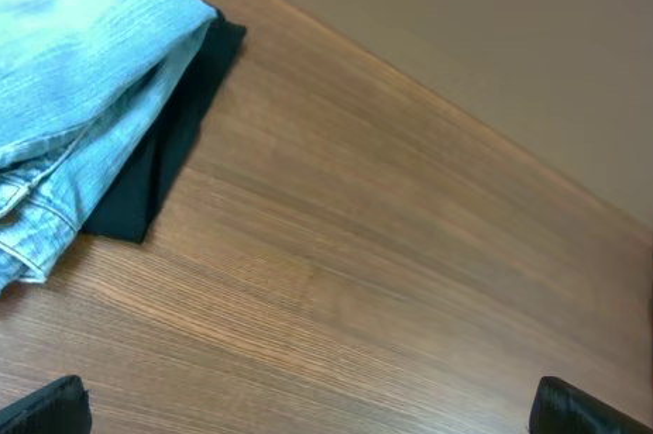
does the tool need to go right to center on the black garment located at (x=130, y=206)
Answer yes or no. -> no
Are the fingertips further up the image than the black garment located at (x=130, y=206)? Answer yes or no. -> No.
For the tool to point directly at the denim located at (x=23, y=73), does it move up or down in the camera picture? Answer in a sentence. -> Going by the hand-eye camera, the hand must shift toward the denim located at (x=23, y=73) up.
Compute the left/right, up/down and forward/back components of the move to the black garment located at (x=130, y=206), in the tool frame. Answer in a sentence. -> The hand-frame displacement from the fingertips to the black garment located at (x=130, y=206) is 0.142 metres to the left, 0.061 metres down and 0.256 metres forward.
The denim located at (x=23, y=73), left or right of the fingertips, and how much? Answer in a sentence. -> The sideways correction needed to align the end effector with the denim located at (x=23, y=73) is 0.194 metres to the left.
